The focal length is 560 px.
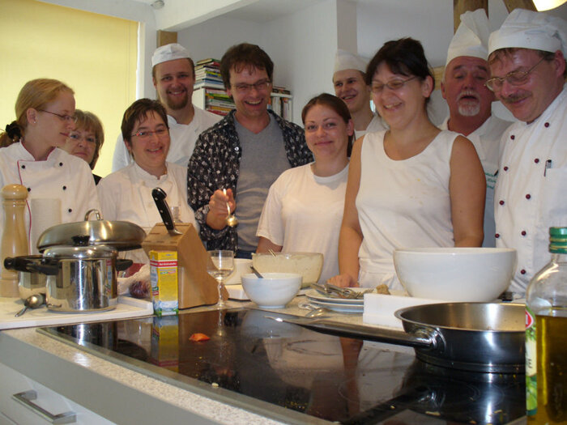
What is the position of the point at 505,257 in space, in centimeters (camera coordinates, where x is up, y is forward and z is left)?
(-9, 108, -43)

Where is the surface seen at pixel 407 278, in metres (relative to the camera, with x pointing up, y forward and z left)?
(-0.13, 1.12, -0.25)

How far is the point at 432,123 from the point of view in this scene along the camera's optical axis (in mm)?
2125

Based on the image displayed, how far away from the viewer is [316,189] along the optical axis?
2383 mm

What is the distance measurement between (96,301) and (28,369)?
29 cm

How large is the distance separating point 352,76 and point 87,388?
8.82ft

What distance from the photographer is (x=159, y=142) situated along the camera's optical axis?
2785mm

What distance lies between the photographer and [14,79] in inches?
174

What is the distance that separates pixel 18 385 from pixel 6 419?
0.14 meters

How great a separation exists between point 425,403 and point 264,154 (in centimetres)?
215

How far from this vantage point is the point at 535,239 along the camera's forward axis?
1.90 m

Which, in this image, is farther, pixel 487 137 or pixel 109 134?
pixel 109 134

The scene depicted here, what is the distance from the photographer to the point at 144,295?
5.15 feet

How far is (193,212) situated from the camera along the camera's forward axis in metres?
2.82

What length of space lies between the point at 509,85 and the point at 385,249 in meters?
0.74

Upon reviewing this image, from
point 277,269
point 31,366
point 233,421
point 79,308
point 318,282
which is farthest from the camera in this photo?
point 318,282

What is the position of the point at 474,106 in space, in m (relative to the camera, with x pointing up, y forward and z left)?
(0.47, 2.48, -0.85)

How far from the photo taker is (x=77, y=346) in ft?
3.36

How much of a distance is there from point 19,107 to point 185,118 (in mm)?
1093

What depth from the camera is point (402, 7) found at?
546cm

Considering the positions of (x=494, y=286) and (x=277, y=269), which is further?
(x=277, y=269)

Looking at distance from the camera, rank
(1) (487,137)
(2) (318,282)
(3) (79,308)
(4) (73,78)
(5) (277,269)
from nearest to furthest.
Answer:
(3) (79,308), (5) (277,269), (2) (318,282), (1) (487,137), (4) (73,78)

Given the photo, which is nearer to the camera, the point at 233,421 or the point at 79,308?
the point at 233,421
